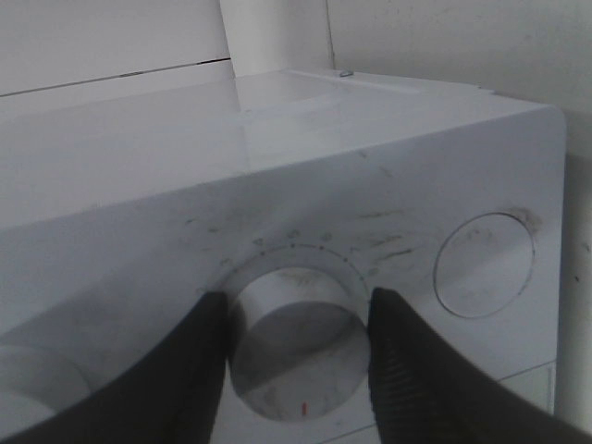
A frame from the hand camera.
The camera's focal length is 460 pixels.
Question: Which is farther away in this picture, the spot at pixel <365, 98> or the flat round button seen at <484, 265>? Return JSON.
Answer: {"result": "spot at pixel <365, 98>"}

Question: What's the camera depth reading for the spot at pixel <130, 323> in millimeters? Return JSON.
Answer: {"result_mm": 119}

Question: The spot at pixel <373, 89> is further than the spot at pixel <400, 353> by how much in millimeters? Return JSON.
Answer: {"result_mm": 131}

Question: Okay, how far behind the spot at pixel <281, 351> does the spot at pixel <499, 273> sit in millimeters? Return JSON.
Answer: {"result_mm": 34}

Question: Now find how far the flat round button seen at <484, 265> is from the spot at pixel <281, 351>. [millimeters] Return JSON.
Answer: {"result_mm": 71}

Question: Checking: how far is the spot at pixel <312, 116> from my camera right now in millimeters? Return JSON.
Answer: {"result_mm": 178}

